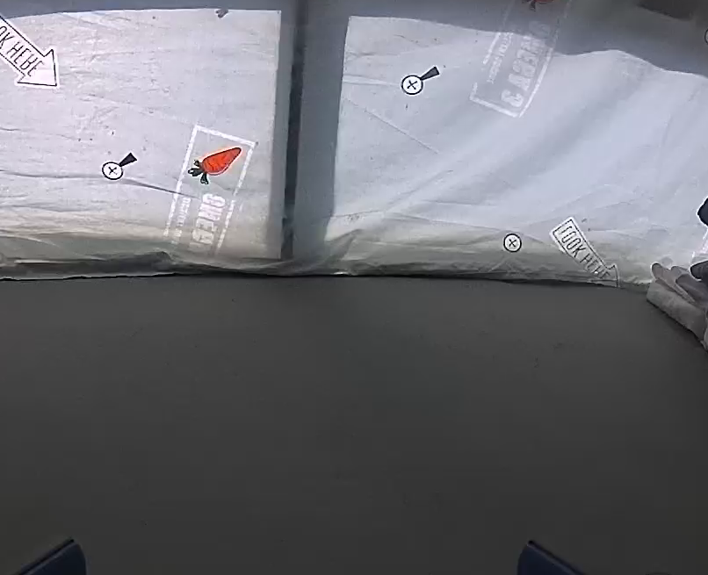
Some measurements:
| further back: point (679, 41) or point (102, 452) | point (679, 41) |
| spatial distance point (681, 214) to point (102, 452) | 92 cm |
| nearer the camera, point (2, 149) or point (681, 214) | point (2, 149) |
